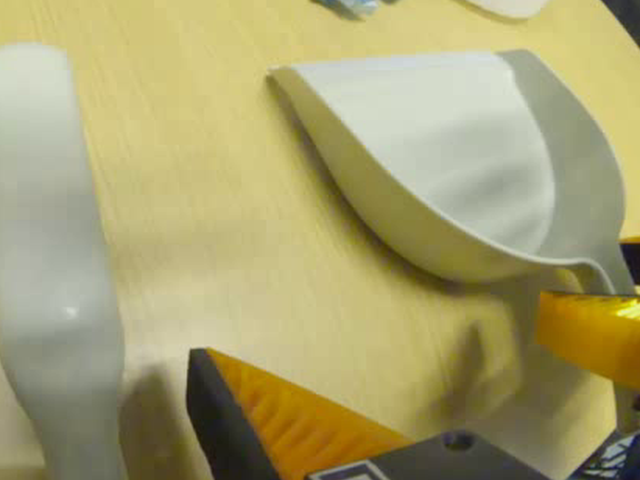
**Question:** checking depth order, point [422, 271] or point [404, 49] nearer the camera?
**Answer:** point [422, 271]

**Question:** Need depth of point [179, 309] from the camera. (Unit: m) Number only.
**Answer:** 0.183

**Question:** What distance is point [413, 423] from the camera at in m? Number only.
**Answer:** 0.213

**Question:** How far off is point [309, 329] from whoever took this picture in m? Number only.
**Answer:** 0.204

